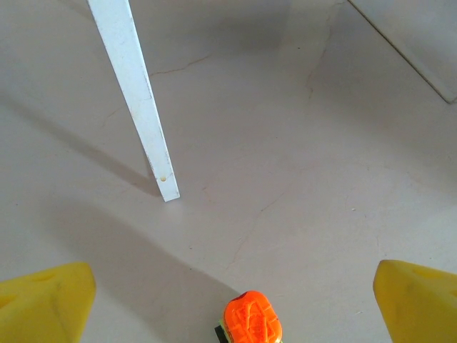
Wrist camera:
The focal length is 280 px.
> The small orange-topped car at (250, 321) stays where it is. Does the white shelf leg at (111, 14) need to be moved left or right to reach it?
right
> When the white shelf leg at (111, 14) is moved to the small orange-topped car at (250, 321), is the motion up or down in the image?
down
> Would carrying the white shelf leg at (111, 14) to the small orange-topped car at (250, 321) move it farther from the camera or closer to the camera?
farther
